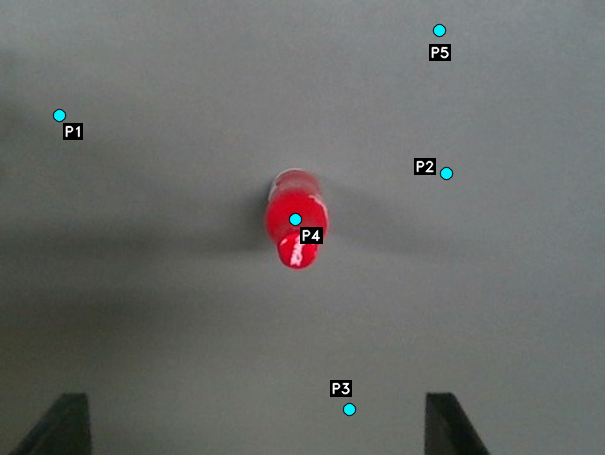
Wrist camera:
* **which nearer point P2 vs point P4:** point P4
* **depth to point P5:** 54.4 cm
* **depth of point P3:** 65.1 cm
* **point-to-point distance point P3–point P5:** 41.8 cm
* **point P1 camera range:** 55.2 cm
